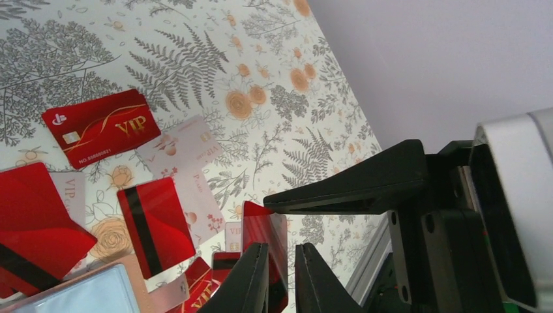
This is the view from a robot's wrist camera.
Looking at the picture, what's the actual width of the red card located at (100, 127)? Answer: about 5 centimetres
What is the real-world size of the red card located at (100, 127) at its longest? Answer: about 8 centimetres
